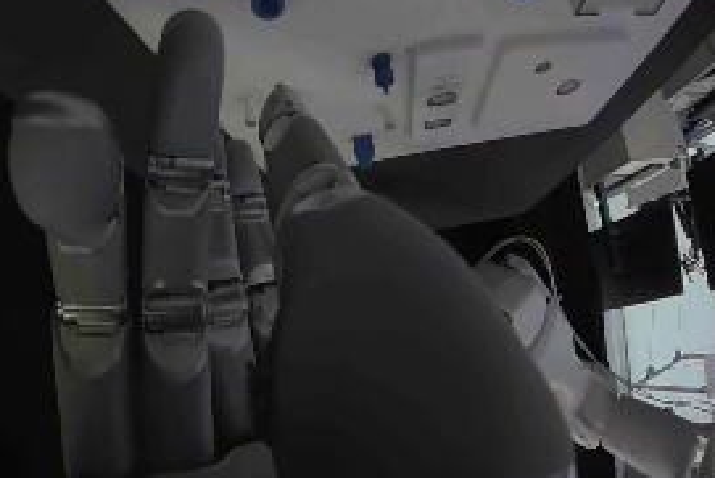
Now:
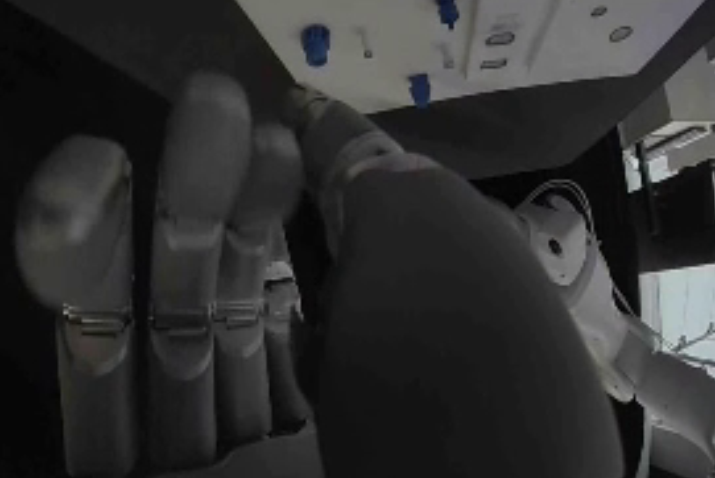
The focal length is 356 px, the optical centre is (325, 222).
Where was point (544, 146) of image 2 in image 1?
[499, 198]
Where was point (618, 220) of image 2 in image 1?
[580, 262]
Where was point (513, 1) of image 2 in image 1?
[452, 61]
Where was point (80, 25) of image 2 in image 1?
[16, 86]
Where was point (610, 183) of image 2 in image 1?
[571, 227]
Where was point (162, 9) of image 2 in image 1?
[94, 74]
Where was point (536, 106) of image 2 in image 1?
[487, 162]
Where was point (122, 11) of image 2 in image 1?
[56, 75]
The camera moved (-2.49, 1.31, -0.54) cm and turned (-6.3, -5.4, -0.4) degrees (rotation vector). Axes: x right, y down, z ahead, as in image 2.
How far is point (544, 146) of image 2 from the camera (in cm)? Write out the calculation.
Match in image 1: (499, 198)
Lens distortion: too large to triangulate
Estimated depth ≈ 55.9 cm
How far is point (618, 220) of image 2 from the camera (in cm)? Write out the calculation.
Match in image 1: (580, 262)
Lens distortion: too large to triangulate
Estimated depth ≈ 123.5 cm
